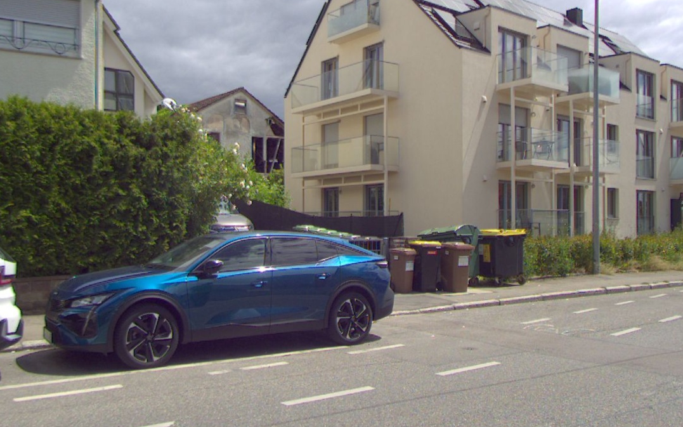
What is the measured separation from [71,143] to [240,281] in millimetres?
4401

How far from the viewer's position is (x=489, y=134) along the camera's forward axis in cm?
2325

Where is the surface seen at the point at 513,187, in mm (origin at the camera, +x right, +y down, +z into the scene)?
(6637, -970, 24697)

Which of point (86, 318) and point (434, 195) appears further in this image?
point (434, 195)

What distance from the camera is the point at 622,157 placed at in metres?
29.6

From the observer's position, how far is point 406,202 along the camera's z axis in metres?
24.0

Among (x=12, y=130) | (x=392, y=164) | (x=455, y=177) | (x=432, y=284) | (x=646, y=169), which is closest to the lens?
(x=12, y=130)

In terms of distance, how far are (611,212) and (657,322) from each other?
2023 centimetres

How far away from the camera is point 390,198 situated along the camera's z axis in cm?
2465

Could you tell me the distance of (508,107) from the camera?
22.7m

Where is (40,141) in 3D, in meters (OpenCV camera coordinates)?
(-4.75, -1.10, 9.60)

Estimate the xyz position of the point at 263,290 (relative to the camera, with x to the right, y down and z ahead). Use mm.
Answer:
(-973, 919, 7673)

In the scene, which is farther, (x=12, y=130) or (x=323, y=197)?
(x=323, y=197)

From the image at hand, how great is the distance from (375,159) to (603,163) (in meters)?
9.27

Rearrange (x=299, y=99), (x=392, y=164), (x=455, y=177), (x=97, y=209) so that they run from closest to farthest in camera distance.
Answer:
(x=97, y=209) → (x=455, y=177) → (x=392, y=164) → (x=299, y=99)

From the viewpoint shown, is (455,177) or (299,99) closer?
(455,177)

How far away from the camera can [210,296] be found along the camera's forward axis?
7198 millimetres

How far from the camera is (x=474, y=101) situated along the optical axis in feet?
74.5

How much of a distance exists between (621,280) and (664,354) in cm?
936

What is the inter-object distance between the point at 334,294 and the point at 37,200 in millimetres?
5047

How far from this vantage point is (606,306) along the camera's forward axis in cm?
1196

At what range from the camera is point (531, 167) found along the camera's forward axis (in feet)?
81.3

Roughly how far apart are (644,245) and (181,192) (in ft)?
55.0
